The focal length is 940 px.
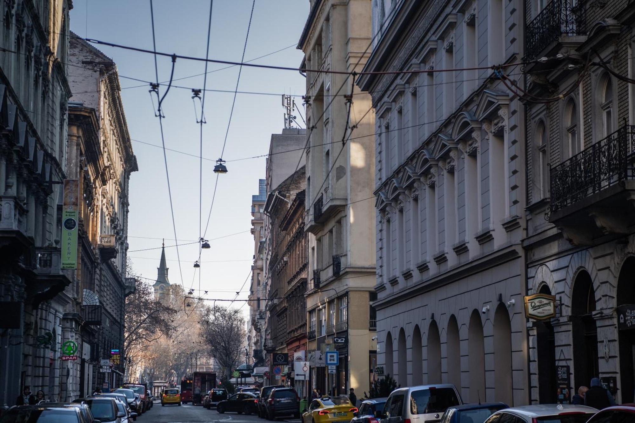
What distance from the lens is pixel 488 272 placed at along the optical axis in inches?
995

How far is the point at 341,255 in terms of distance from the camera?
49.6m

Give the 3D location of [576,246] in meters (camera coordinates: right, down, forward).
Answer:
(5.25, 0.71, 19.00)

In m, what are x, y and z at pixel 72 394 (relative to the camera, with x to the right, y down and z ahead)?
(-13.25, 9.92, 50.88)

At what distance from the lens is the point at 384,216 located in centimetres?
3853

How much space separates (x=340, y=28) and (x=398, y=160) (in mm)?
17873

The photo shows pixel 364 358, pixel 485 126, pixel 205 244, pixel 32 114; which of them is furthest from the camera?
pixel 205 244

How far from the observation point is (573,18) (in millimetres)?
19156

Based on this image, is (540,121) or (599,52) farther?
(540,121)

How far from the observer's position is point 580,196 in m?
17.7

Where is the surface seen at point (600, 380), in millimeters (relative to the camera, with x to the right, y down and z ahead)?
(5497, 3277, 18219)

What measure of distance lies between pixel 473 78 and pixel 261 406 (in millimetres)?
27297

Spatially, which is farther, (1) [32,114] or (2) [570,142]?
(1) [32,114]

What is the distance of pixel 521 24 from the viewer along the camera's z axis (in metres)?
22.8

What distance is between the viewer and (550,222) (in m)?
18.8

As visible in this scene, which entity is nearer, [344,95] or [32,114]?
[344,95]

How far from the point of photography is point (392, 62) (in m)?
36.5

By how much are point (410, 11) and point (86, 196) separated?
2806cm

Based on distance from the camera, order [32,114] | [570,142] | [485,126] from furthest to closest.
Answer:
[32,114] → [485,126] → [570,142]

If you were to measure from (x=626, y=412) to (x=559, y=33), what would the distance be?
11.2m

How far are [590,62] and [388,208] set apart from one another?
66.3 ft

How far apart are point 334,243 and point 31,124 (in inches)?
875

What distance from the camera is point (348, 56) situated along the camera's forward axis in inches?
1937
